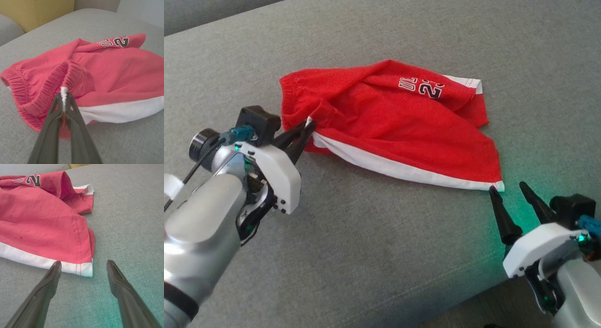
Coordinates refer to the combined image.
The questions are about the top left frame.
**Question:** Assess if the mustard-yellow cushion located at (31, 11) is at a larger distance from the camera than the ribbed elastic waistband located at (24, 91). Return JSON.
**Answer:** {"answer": true}

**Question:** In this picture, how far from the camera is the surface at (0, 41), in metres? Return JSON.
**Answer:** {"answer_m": 0.375}

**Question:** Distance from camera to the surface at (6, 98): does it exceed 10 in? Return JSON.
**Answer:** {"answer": false}

